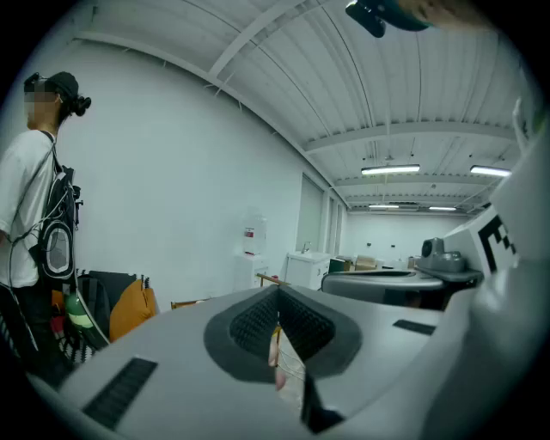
<question>Camera distance of the spot at pixel (357, 215)?</question>
<answer>Roughly 497cm.</answer>
<question>How far from the camera would you say the spot at pixel (290, 154) is?</question>
<answer>Roughly 225cm.</answer>
<question>How much distance separates the camera from the spot at pixel (332, 114)?</question>
<answer>Roughly 148cm.</answer>
<question>Find the distance between the spot at pixel (304, 110) and the spot at pixel (332, 114).</question>
<answer>Roughly 41cm.</answer>
